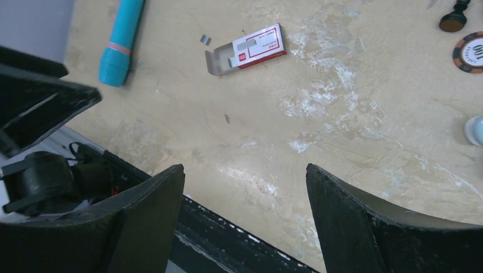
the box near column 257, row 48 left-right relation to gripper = right
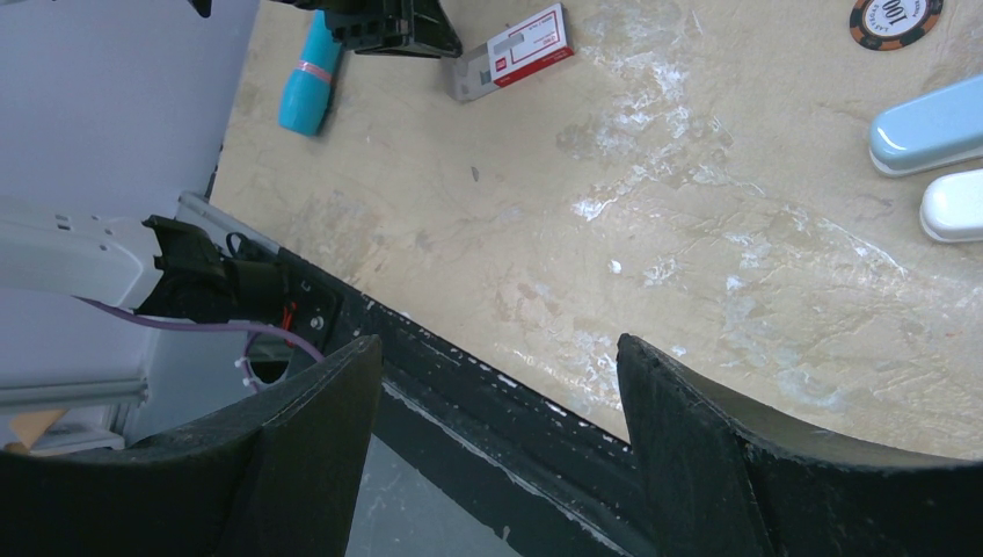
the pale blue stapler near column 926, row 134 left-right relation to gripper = right
